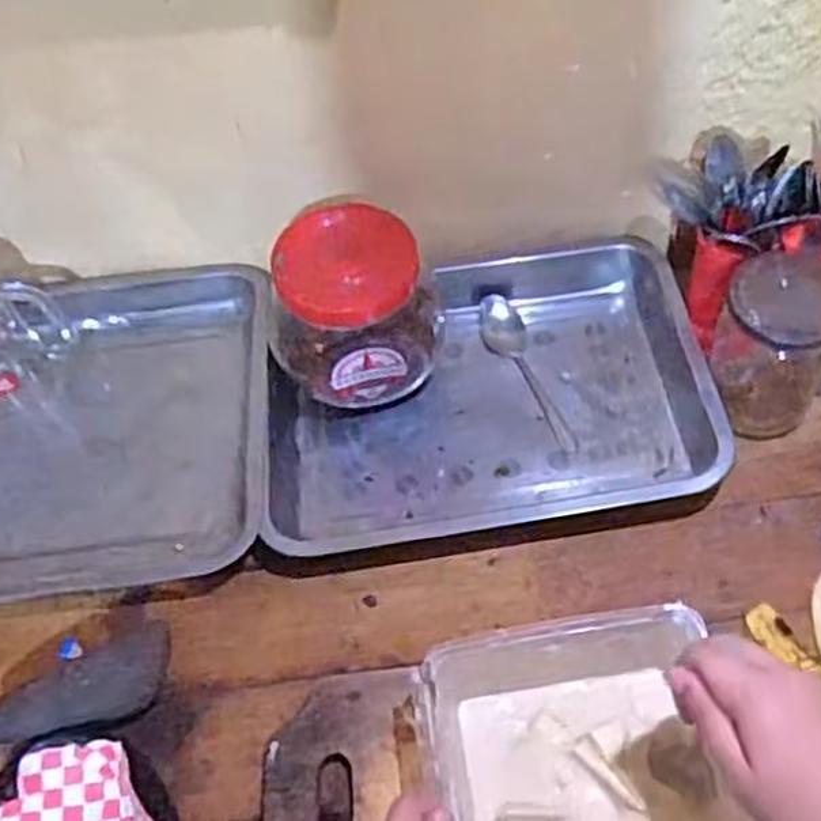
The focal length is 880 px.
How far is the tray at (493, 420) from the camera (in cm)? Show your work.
Edges: (269, 442), (708, 367)
Physical size ≈ 35.7 cm
Size in pixels = sqrt((708 - 269)^2 + (442 - 367)^2) = 445 px
Depth = focal length * physical size / size in pixels = 880 * 35.7 / 445 = 70.6 cm
